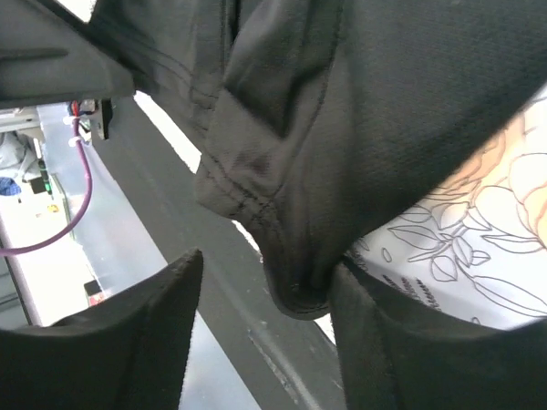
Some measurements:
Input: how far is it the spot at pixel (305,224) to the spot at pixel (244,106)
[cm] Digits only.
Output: 5.4
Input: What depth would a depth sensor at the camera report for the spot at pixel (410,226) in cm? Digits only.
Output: 11.7
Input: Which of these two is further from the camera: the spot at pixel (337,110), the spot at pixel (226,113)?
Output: spot at pixel (226,113)
